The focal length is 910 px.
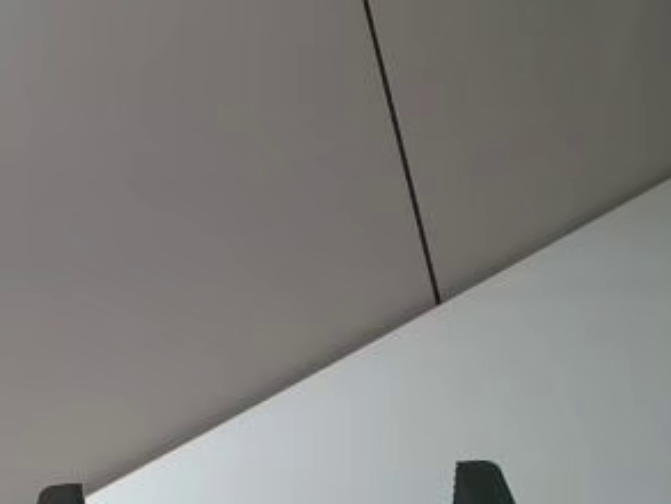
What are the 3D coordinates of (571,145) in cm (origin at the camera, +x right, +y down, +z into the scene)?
(18.1, -8.4, 72.5)

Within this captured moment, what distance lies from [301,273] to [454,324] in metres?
0.12

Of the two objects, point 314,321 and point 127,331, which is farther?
point 314,321

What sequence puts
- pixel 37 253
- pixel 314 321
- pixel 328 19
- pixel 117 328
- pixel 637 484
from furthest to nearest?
pixel 314 321 → pixel 328 19 → pixel 117 328 → pixel 37 253 → pixel 637 484

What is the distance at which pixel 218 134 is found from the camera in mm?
560

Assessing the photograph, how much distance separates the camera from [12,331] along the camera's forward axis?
0.51 meters

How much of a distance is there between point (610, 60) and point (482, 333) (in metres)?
0.26

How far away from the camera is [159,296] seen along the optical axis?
56.0cm

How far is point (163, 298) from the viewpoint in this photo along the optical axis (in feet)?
1.84

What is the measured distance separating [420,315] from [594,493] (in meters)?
0.23

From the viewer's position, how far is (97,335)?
542 millimetres

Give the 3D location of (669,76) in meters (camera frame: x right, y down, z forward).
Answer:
(0.270, -0.144, 0.765)

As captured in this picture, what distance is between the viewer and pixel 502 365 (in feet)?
1.92

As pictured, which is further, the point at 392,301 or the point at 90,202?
the point at 392,301

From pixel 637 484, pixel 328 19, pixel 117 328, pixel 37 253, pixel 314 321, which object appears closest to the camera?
pixel 637 484

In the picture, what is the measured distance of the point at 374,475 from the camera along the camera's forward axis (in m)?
0.51

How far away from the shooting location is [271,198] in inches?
23.24

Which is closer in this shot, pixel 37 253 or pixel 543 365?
pixel 37 253

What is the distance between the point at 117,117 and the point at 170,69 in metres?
0.04

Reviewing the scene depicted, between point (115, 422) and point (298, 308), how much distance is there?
14.5cm

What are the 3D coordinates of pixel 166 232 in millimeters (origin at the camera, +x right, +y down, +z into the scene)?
(-106, -12, 554)

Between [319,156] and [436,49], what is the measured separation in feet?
0.39

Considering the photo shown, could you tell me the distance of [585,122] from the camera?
72.7 centimetres
